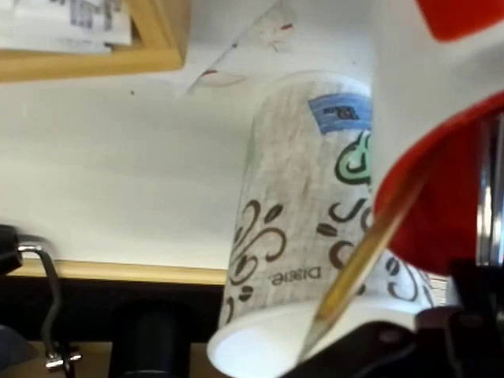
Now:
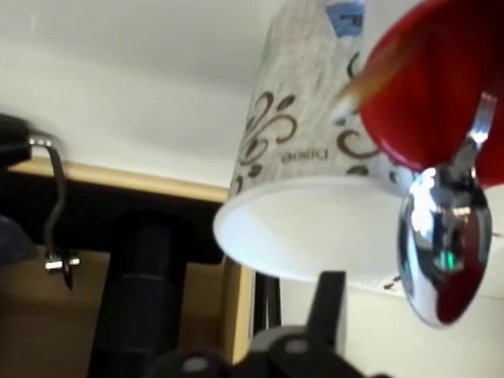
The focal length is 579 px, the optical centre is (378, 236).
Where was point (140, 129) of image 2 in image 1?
[131, 224]
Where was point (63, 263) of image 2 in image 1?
[64, 361]
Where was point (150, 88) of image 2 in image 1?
[137, 187]
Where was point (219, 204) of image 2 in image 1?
[219, 287]
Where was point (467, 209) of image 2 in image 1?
moved
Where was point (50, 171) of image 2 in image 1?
[43, 273]
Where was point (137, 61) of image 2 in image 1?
[121, 164]
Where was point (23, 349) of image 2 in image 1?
out of view
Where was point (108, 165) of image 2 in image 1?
[102, 260]
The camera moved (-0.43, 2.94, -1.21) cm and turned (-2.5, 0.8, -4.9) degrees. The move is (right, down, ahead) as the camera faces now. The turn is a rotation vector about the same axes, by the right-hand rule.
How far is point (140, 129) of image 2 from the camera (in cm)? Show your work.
Same point in image 1: (131, 224)
Lens distortion: small
Corrected for the turn = (131, 224) rotated by (2.5, -0.8, 4.9) degrees = (124, 177)
Shift in y = 177 - 129 = 48 px
Pixels from centre = 177 - 236 = -59 px
Depth = (focal length * move down - pixels from centre * move ahead) / shift = (579 * 2.94 - (-59) * (-1.21)) / 48 = (1702.26 - 71.39) / 48 = 1630.87 / 48 = 34.0 cm
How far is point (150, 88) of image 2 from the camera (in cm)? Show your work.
Same point in image 1: (137, 187)
Lens distortion: small
Corrected for the turn = (137, 187) rotated by (2.5, -0.8, 4.9) degrees = (132, 140)
Shift in y = 140 - 88 = 52 px
Pixels from centre = 140 - 236 = -96 px
Depth = (focal length * move down - pixels from centre * move ahead) / shift = (579 * 2.94 - (-96) * (-1.21)) / 52 = (1702.26 - 116.16) / 52 = 1586.1 / 52 = 30.5 cm
